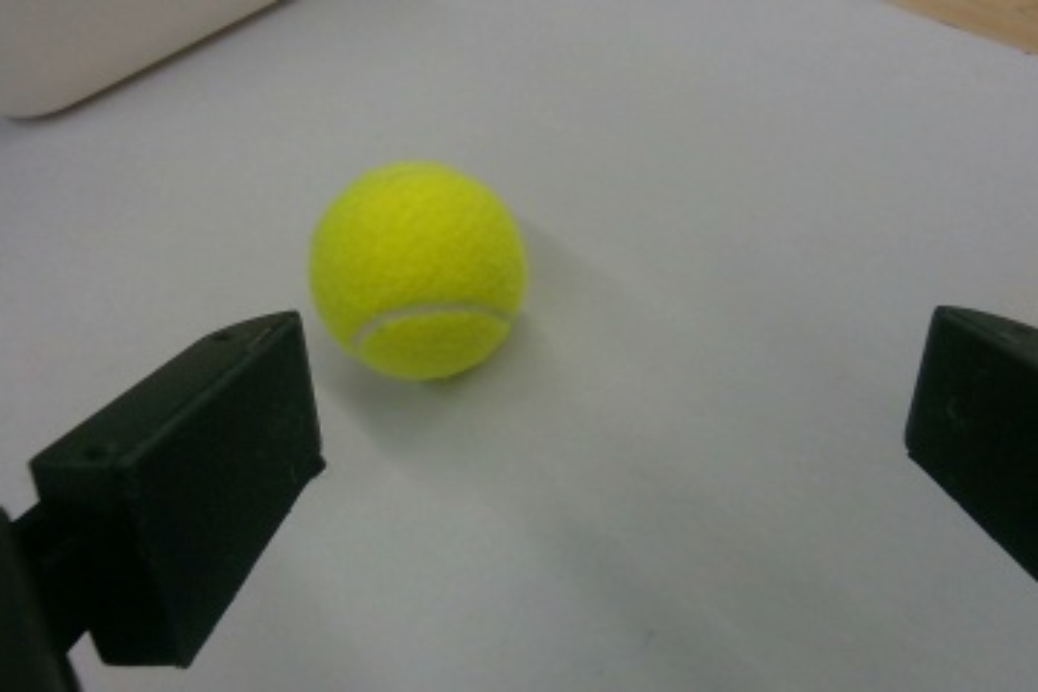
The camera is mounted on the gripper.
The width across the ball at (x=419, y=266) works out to 6.3 cm.
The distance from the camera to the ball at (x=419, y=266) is 16.8 cm.
